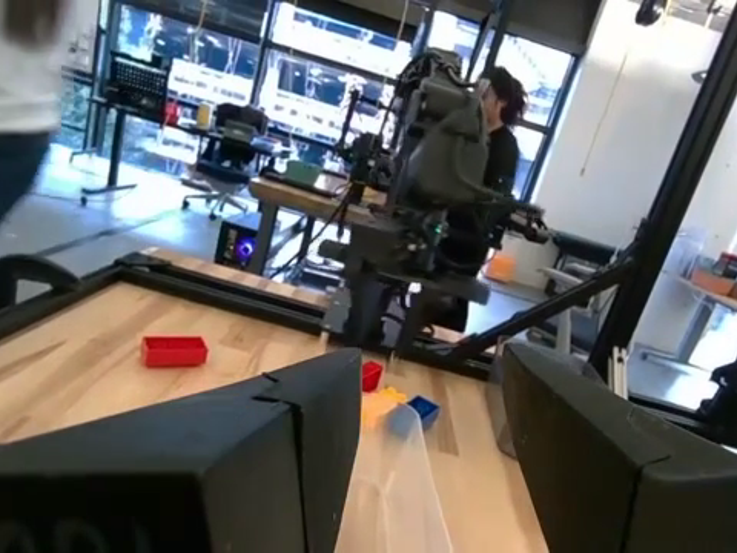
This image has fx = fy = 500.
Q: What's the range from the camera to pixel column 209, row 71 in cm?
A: 415.1 cm
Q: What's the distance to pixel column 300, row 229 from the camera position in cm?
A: 303.7 cm
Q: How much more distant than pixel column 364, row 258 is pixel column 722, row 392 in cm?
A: 27.0 cm
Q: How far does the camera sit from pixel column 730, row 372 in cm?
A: 77.3 cm
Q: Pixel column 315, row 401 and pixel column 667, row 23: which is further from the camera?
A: pixel column 667, row 23
